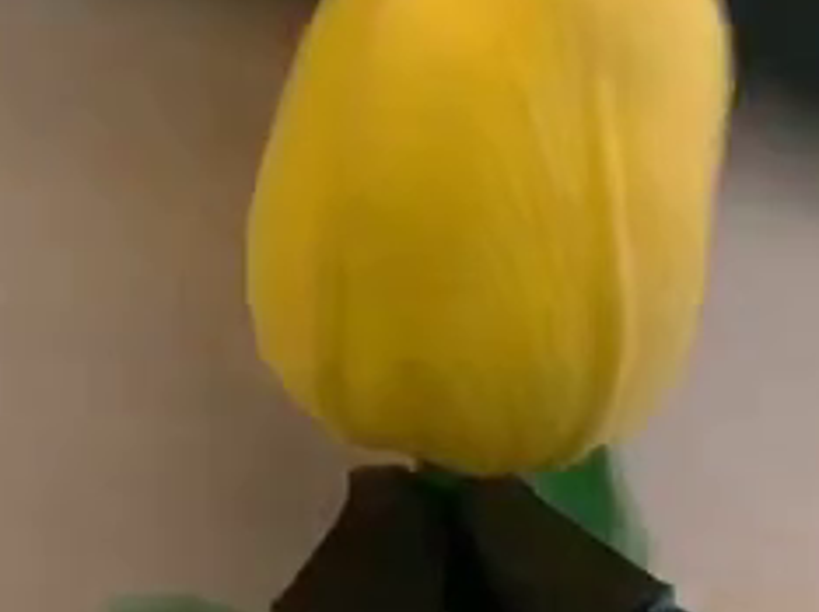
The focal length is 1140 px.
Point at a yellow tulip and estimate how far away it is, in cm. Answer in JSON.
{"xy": [495, 131], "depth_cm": 8.9}
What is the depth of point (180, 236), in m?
0.113
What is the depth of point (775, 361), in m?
0.134
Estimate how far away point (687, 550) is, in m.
0.135
